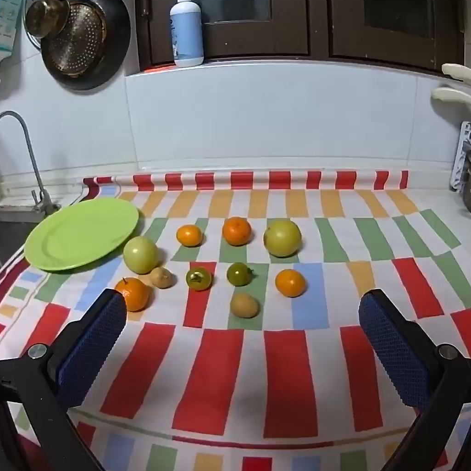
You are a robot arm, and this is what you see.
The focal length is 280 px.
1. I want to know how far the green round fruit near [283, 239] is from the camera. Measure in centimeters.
35.9 centimeters
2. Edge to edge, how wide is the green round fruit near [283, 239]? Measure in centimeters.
5.0 centimeters
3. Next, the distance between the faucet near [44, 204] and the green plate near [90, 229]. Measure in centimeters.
19.7 centimeters
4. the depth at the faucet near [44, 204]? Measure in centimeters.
52.4 centimeters
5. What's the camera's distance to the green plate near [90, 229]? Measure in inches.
17.7 inches
